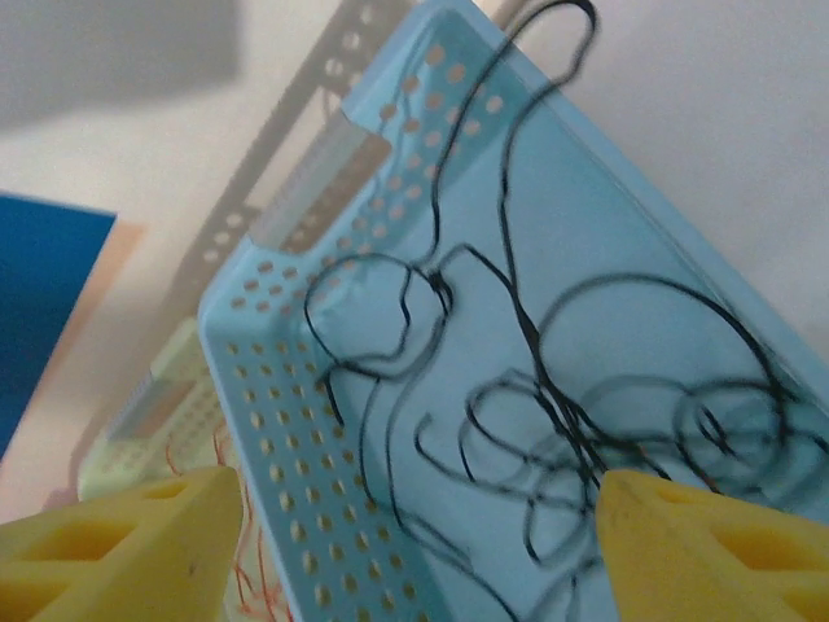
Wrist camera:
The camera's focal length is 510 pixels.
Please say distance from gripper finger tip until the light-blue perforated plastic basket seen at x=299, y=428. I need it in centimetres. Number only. 19.5
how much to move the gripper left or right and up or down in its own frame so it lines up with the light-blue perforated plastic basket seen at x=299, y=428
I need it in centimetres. left 6.4 / down 10.9
